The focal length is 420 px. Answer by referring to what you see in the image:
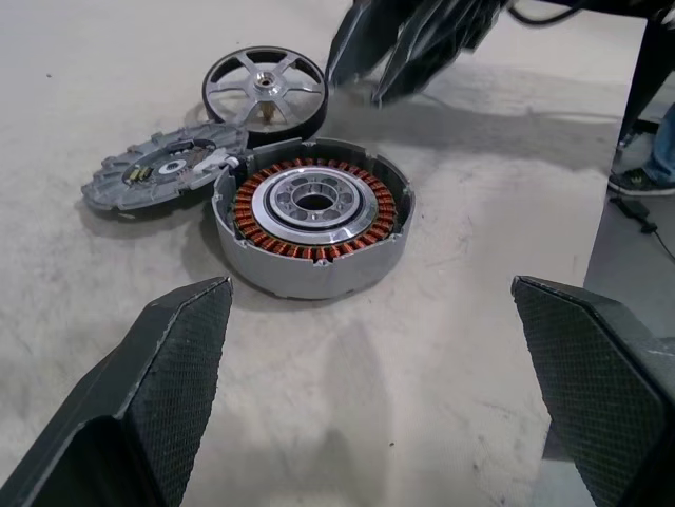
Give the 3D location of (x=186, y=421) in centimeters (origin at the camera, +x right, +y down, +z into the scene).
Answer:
(-2.8, 2.9, 7.3)

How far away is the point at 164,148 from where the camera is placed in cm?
22.0

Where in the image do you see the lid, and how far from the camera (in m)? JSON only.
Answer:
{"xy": [263, 91], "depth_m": 0.220}

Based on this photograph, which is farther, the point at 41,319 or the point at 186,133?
the point at 186,133

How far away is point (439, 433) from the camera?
0.488ft

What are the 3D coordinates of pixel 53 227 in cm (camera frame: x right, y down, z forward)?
(-14.8, -1.5, 20.8)

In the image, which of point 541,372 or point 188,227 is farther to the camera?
point 188,227

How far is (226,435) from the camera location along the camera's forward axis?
144mm

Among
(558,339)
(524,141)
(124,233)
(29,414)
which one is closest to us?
(558,339)

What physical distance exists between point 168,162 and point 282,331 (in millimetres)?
113

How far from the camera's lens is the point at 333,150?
0.705 feet

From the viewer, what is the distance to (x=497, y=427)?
151 millimetres

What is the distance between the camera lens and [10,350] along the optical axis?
162 mm

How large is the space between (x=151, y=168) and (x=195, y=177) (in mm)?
39

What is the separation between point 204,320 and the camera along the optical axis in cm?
8.5

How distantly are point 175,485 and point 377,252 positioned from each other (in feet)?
0.40

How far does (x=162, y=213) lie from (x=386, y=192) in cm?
11.8

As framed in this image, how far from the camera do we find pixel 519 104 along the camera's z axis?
0.32 meters
